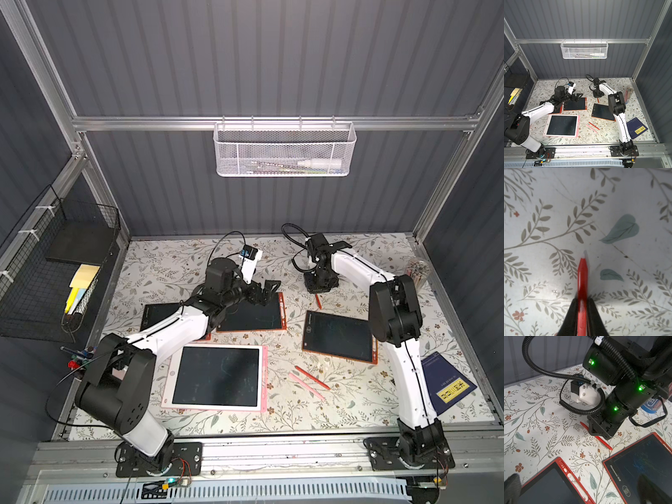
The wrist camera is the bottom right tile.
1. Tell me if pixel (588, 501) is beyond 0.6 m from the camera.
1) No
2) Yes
1
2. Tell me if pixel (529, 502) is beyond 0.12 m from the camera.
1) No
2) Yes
2
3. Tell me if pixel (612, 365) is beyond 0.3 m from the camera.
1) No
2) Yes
1
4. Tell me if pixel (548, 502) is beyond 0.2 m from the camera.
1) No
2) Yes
2
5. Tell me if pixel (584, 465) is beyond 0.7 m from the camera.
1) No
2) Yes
1
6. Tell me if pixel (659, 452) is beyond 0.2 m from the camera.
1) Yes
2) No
1
